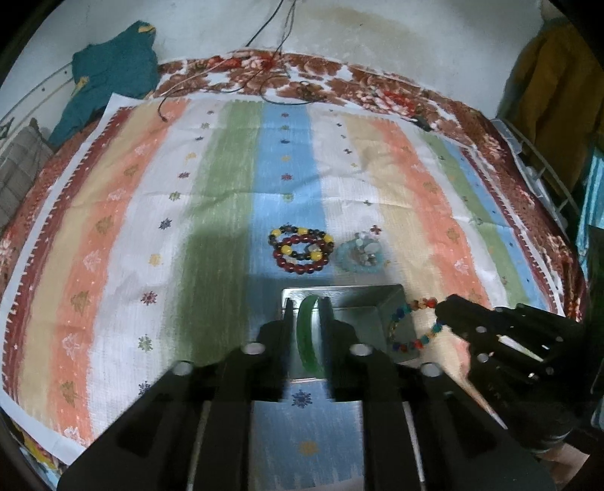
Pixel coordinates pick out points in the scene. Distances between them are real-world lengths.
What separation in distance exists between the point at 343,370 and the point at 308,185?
360mm

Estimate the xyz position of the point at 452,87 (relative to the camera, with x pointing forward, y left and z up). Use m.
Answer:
(0.765, -0.725, 0.805)

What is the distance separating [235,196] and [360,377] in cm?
34.1

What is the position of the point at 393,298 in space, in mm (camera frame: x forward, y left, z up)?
(260, -104, -59)

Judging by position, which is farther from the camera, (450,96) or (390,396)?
(450,96)

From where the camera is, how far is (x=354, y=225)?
0.366 meters

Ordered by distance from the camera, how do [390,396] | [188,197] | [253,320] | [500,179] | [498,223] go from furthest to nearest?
[500,179] > [498,223] > [188,197] > [253,320] > [390,396]

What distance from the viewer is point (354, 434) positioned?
19.6 centimetres

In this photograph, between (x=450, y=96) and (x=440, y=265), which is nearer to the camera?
(x=440, y=265)

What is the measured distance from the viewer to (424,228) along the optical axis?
399 millimetres

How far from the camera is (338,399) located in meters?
0.063

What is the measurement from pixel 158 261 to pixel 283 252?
177 millimetres

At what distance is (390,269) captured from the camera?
0.336m

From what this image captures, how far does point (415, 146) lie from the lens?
57.8 centimetres

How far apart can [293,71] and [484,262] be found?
86.8 cm

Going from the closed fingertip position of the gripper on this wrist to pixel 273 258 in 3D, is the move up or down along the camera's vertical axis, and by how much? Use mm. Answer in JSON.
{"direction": "up", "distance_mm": 23}

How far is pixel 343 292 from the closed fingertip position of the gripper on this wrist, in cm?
12.9

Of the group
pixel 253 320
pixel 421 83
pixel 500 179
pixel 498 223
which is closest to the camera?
pixel 253 320

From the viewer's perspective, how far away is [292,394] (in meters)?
0.221

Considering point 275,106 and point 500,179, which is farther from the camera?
point 500,179

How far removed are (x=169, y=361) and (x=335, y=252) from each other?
26.5cm

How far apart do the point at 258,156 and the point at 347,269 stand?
0.899ft

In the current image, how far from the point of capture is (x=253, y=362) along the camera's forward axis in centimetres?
6.8

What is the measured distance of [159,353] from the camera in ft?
0.688

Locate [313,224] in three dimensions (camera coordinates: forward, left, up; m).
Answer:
(0.354, -0.011, 0.038)

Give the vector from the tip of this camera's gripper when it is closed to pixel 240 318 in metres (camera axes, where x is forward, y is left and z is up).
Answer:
(0.126, 0.077, -0.047)

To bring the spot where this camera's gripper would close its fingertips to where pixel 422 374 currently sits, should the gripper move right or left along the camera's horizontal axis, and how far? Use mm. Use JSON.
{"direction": "right", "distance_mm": 38}
